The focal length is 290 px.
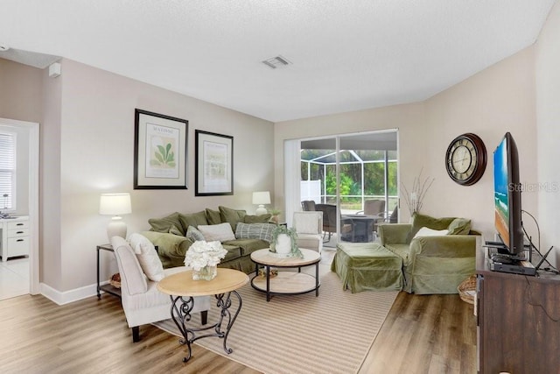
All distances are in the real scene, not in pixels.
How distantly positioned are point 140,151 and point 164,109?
79 cm

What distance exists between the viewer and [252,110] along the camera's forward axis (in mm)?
5707

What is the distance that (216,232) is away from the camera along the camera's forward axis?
14.7ft

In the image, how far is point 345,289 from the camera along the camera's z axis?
147 inches

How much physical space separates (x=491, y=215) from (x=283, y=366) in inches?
128

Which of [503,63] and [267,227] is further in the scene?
[267,227]

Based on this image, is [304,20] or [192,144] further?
[192,144]

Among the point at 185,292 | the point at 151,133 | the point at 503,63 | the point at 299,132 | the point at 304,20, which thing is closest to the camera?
the point at 185,292

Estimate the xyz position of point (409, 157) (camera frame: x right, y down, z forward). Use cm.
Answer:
(232, -53, 520)

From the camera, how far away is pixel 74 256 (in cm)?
343

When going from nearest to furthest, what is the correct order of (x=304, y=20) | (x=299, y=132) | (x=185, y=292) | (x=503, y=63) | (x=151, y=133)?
(x=185, y=292)
(x=304, y=20)
(x=503, y=63)
(x=151, y=133)
(x=299, y=132)

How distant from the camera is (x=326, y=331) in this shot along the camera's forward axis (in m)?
2.67

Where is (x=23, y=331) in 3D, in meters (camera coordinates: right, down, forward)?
(-2.37, 1.33, 2.68)

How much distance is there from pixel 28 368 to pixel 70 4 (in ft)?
9.26

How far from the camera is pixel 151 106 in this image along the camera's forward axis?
4.23 m

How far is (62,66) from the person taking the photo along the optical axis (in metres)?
3.32

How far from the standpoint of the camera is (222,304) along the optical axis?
8.00ft

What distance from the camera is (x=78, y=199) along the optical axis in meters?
3.44

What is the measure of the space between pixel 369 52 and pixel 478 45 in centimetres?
111

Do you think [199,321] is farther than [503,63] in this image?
No

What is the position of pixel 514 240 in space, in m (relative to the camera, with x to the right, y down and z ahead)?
(1.44, 0.33, 1.79)

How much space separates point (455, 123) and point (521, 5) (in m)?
2.10

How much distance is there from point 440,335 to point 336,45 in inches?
117
